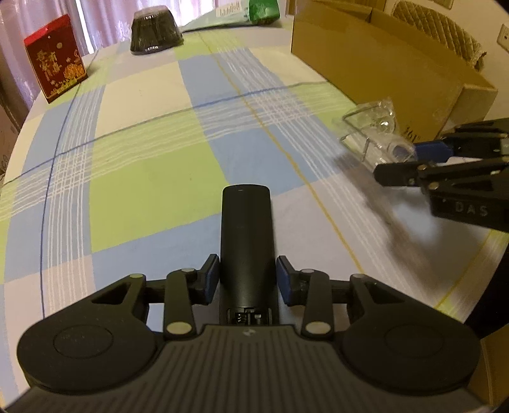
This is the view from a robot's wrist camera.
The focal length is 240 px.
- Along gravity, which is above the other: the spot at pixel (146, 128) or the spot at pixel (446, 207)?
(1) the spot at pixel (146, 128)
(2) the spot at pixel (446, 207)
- (2)
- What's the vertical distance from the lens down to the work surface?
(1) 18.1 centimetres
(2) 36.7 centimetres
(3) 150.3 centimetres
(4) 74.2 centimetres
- (1)
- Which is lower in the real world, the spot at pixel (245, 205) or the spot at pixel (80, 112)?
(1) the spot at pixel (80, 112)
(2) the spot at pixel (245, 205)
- (1)
